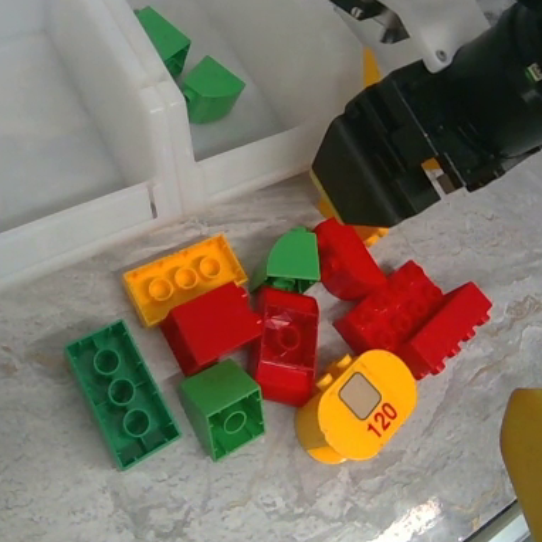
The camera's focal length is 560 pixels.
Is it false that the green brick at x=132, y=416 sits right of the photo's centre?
yes
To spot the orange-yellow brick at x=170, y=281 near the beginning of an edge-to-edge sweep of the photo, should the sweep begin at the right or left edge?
left
